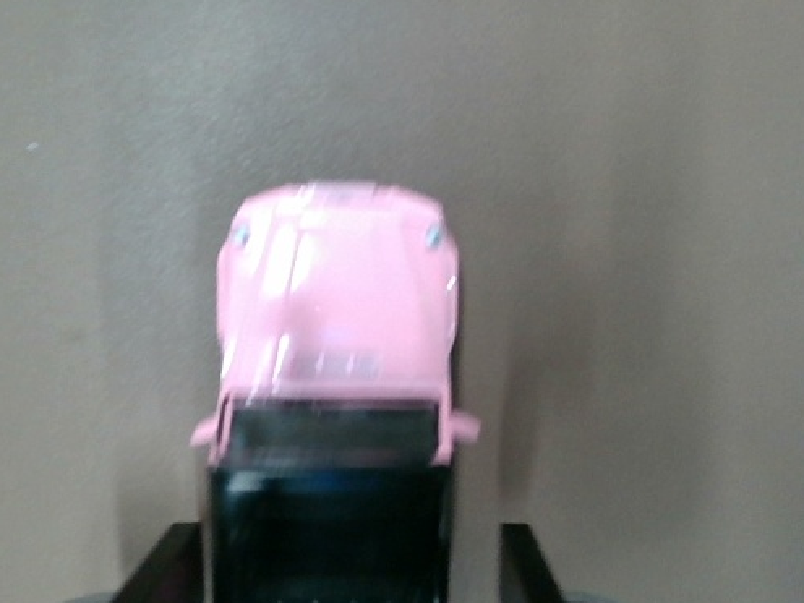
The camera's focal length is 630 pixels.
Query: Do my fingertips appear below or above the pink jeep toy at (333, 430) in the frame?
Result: below
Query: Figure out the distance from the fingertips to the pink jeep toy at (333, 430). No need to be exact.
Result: around 2 inches
